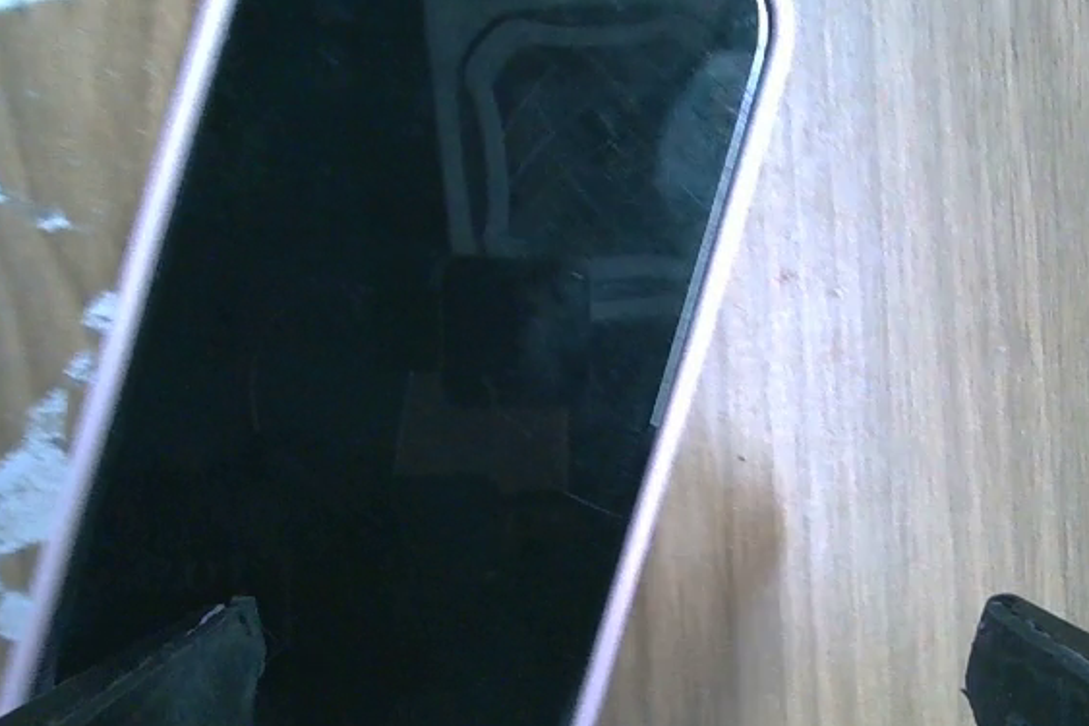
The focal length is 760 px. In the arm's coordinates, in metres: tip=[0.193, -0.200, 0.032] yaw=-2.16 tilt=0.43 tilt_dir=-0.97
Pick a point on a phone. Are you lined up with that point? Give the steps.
Phone: pixel (443, 208)
Spot straight below the gripper: (589, 595)
Offset right in the image ≈ -0.020 m
Offset up in the image ≈ 0.057 m
Image right, in the arm's axes = (cos(yaw), sin(yaw)) = (cos(-2.16), sin(-2.16)) = (-0.556, -0.831)
Image up, in the arm's axes = (-sin(yaw), cos(yaw)) = (0.831, -0.556)
Move = offset right × image right + offset up × image up = -0.020 × (-0.556, -0.831) + 0.057 × (0.831, -0.556) = (0.058, -0.015) m
New position = tip + move = (0.193, -0.200) + (0.058, -0.015) = (0.251, -0.215) m
Length of the move = √(0.058² + (-0.015)²) = 0.060 m
Lined up (within 0.02 m)? 0.060 ≥ 0.02, so no
